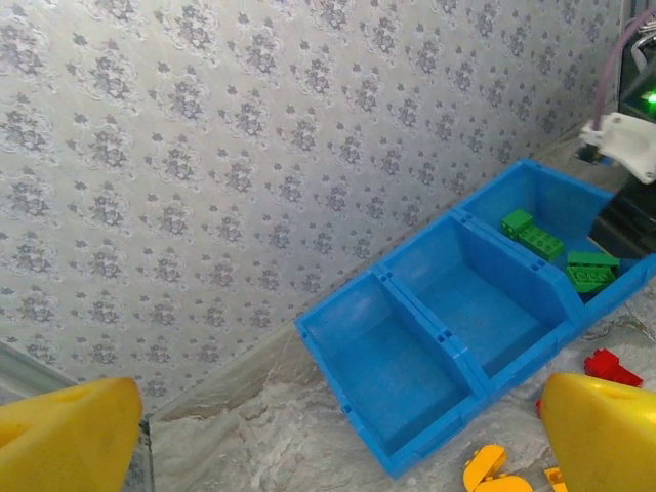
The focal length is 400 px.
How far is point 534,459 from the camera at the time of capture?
1.538 ft

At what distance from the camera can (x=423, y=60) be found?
62.8 centimetres

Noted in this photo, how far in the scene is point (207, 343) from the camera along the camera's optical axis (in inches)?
29.05

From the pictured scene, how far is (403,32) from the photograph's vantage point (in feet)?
1.94

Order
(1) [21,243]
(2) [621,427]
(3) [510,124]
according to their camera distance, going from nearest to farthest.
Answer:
(2) [621,427]
(1) [21,243]
(3) [510,124]

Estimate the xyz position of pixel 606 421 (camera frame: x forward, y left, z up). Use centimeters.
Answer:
(7.2, -4.9, -3.2)

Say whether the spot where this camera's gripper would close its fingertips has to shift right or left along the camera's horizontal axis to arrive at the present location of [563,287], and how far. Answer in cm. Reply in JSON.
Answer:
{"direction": "right", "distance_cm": 28.0}

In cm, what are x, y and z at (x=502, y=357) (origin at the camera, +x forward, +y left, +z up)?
(56.3, -23.9, -15.5)

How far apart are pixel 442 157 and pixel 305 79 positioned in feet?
1.00

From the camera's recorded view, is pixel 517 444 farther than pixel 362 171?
No

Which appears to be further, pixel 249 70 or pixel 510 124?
pixel 510 124

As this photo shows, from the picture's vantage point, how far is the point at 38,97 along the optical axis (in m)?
0.45

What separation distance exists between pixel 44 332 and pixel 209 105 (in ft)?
1.38

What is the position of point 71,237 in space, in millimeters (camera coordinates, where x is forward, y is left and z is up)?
(545, 358, 13)

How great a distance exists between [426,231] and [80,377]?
61.7 cm

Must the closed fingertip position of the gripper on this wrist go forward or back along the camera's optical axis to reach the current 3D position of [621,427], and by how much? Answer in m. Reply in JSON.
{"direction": "back", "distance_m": 0.025}

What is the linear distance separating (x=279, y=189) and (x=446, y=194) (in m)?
0.35

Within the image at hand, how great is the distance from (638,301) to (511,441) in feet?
0.85

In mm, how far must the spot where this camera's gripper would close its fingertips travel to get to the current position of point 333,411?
561

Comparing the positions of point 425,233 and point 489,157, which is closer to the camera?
point 425,233

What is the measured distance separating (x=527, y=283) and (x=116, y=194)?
1.868 ft

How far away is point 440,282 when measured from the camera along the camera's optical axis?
68.1 cm

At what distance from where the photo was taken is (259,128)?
57.7 cm

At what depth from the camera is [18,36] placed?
0.42m

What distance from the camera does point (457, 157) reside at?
2.486 feet

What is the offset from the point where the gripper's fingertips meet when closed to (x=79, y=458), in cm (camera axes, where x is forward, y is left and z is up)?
(-1.9, 4.8, -0.4)

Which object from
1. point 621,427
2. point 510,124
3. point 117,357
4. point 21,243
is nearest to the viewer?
point 621,427
